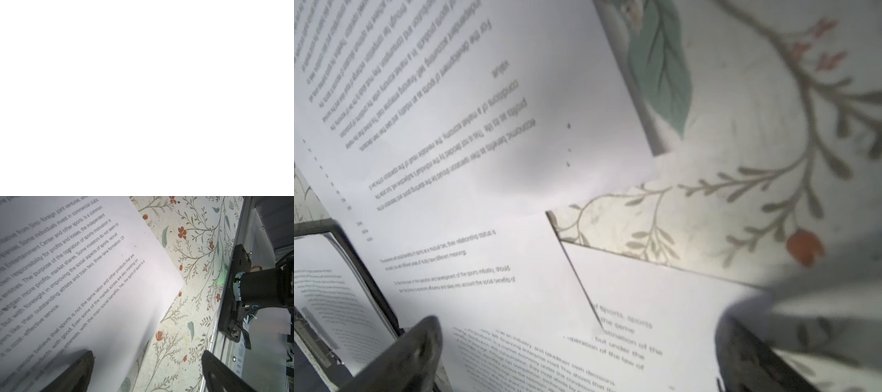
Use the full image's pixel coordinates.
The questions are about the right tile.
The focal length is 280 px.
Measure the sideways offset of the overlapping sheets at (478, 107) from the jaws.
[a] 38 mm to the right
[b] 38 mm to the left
b
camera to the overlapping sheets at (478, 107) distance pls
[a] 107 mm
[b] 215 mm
a
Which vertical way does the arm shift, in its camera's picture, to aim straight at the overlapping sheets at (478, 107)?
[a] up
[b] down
a
